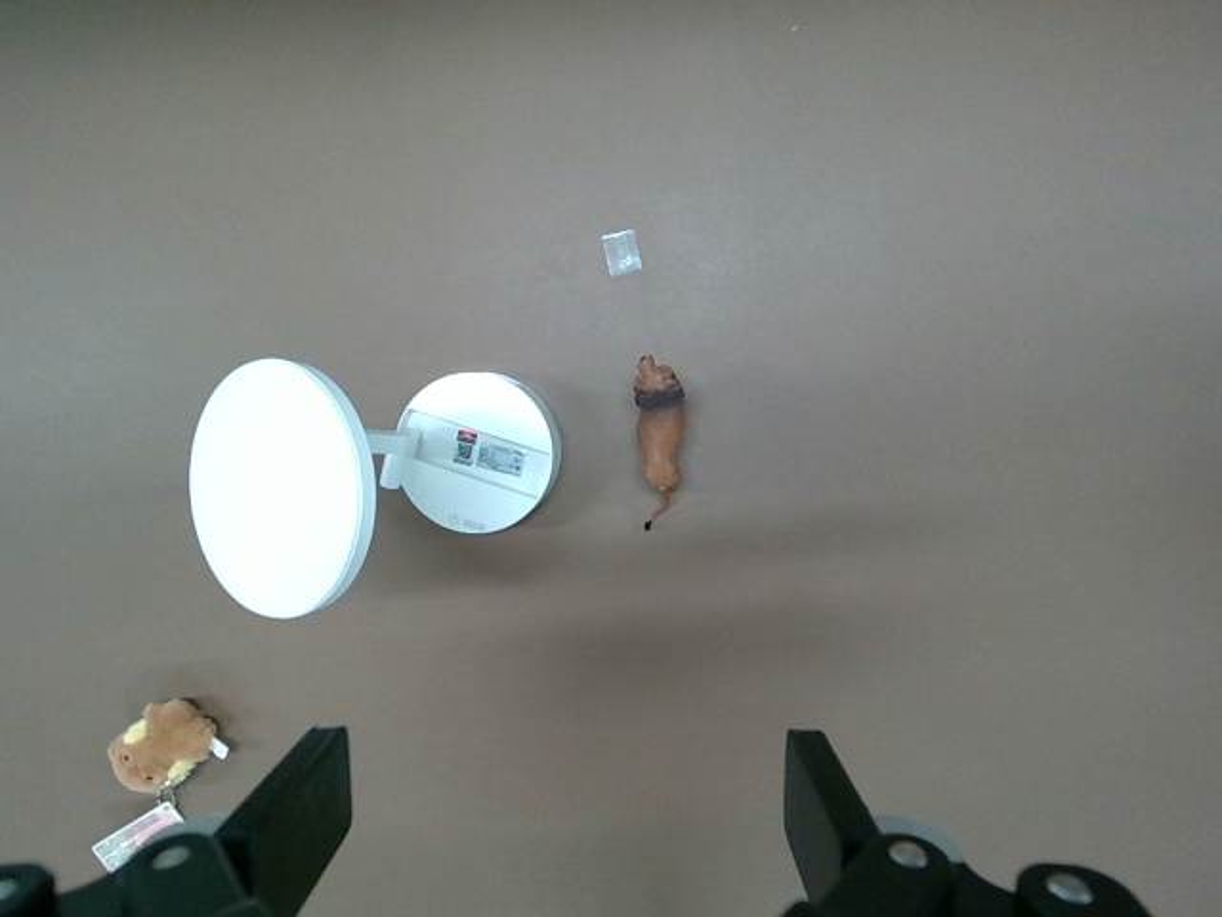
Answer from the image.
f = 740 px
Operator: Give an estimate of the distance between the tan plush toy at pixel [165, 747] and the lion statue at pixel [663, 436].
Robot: About 18.5 inches.
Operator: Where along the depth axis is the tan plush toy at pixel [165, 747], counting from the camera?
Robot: It's roughly 23.0 inches from the lens.
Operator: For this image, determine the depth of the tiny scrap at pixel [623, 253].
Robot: About 21.3 inches from the camera.
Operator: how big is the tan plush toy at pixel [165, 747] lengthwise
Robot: Best guess, 3.2 inches.
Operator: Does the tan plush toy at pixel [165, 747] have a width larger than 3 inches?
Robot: No
